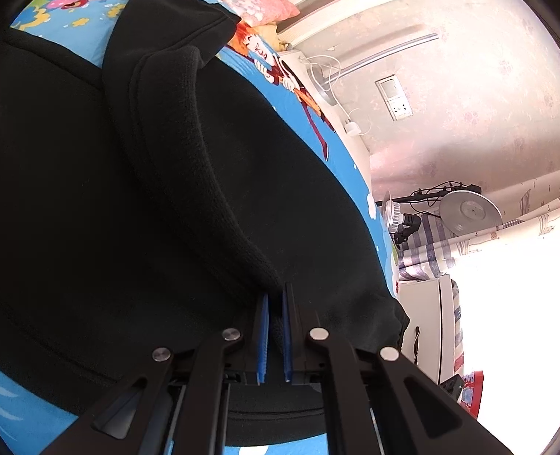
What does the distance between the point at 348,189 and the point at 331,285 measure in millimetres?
235

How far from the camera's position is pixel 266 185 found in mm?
197

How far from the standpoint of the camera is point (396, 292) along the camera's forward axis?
1.885ft

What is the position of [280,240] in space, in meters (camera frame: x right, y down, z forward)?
(0.001, 0.011, 0.194)

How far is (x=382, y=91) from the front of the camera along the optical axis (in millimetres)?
653

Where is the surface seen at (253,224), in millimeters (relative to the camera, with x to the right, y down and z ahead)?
(-21, -2, 178)

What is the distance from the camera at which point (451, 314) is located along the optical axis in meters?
0.44

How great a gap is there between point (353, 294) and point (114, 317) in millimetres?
239

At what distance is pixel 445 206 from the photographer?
0.68m

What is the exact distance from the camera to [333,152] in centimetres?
39.7

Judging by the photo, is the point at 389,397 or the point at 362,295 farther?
the point at 362,295

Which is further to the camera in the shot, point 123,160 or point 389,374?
point 123,160

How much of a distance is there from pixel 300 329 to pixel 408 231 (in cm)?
81.1

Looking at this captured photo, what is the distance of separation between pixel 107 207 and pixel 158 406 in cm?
10.1

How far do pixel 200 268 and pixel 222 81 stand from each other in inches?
7.09

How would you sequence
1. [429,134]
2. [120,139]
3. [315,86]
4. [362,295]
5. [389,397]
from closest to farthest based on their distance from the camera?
[389,397]
[120,139]
[362,295]
[315,86]
[429,134]

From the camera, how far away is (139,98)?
95 millimetres

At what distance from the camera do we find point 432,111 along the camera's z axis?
629 millimetres

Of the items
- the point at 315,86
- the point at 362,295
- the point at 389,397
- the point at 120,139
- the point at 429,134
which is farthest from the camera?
the point at 429,134

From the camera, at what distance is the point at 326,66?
0.63 metres

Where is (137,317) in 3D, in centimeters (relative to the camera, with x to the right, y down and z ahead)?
(-7.6, 4.7, 9.6)

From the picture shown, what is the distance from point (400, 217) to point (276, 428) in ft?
2.43

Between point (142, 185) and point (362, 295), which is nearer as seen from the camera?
point (142, 185)
